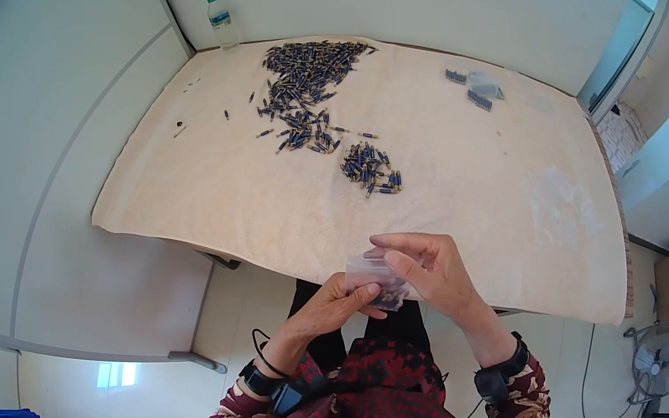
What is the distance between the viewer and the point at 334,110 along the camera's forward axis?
1.842 ft

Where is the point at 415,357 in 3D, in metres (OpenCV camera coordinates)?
(0.169, 0.306, 0.487)

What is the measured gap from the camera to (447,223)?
0.42 metres

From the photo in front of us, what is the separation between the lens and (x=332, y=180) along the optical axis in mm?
480

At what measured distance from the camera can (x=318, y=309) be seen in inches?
11.76

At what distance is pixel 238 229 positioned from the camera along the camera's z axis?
45.2 centimetres

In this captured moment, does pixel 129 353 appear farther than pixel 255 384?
Yes

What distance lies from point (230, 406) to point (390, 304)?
0.27m

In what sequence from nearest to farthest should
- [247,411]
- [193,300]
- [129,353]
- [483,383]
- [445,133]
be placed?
[483,383]
[247,411]
[445,133]
[129,353]
[193,300]

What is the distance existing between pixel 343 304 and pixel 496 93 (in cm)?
62.0

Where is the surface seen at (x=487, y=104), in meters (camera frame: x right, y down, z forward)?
(0.365, -0.262, 0.549)

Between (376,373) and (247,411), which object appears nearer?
(247,411)

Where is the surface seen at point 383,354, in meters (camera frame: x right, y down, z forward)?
(0.097, 0.286, 0.478)

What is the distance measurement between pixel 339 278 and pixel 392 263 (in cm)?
8.7

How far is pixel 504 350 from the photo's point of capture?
9.45 inches

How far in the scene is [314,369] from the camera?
464 millimetres

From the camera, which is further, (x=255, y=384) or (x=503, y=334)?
(x=255, y=384)

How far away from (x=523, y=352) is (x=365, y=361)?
296mm

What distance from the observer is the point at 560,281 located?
1.162 ft

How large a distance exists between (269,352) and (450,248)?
0.25m

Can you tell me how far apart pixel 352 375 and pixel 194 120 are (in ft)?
2.23

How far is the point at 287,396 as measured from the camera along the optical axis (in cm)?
29.0

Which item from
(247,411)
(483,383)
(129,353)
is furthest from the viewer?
(129,353)
